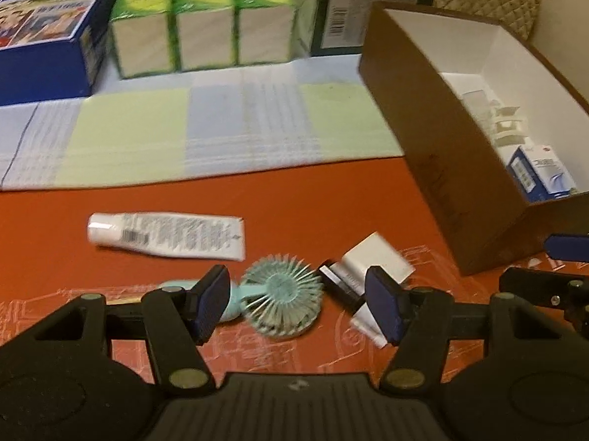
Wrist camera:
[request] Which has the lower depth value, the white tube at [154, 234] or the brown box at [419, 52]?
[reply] The white tube
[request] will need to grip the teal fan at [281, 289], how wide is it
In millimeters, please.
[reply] Roughly 61 mm
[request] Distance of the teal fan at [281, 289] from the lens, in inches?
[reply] Roughly 10.4 in
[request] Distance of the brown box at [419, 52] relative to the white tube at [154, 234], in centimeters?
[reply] Roughly 31.6 cm
